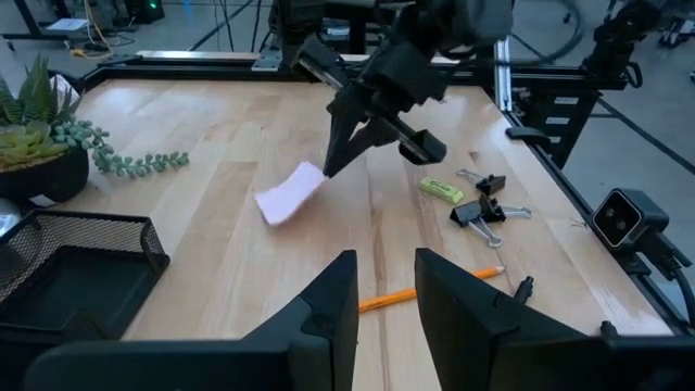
Query: Which is nearer to the camera, would you say: point column 76, row 333 or point column 396, row 306?
Result: point column 76, row 333
Query: Which is nearer to the camera, would you say: point column 656, row 268 or point column 216, row 37?
Result: point column 656, row 268
Query: Which is nearer to the camera, would you say: point column 378, row 110 or point column 377, row 356?
Result: point column 377, row 356
Query: How far back from the lens is point column 555, row 152 (centimetres)?
Result: 73.6
Query: What distance separates point column 76, row 333 from point column 377, row 356 (centimetres)?
Result: 19.6
Query: Judging from the image, how far is point column 656, row 268 from point column 555, row 152 (centimetres)?
Result: 49.2
